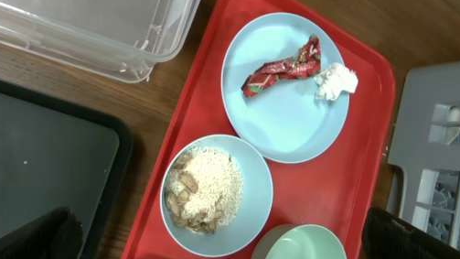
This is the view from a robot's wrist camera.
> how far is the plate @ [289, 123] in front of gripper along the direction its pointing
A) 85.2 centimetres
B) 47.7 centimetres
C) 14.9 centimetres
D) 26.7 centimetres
D) 26.7 centimetres
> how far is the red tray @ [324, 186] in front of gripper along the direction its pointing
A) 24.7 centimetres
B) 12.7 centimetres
A) 24.7 centimetres
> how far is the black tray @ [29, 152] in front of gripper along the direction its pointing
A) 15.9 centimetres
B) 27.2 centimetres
A) 15.9 centimetres
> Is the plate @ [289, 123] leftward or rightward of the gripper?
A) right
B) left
A) right
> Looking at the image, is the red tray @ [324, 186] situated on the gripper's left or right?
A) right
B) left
A) right
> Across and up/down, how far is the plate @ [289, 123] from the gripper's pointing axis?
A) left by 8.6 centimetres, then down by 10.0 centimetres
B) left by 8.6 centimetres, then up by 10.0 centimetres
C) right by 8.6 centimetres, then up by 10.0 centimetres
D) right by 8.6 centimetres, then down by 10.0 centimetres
D) right by 8.6 centimetres, then down by 10.0 centimetres
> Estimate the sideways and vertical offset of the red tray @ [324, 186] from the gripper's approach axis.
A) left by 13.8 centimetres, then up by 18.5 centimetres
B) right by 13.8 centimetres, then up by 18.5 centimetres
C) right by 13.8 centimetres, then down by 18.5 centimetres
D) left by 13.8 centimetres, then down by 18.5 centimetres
C) right by 13.8 centimetres, then down by 18.5 centimetres
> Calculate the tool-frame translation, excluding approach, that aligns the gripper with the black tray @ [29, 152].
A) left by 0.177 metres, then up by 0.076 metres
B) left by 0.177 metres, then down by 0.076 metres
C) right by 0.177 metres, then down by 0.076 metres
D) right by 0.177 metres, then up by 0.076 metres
B) left by 0.177 metres, then down by 0.076 metres
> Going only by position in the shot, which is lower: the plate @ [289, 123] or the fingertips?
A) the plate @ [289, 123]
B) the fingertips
B) the fingertips
